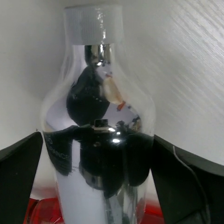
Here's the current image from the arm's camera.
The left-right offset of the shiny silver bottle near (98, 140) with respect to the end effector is 0.003 m to the right.
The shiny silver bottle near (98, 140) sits 0.097 m from the camera.
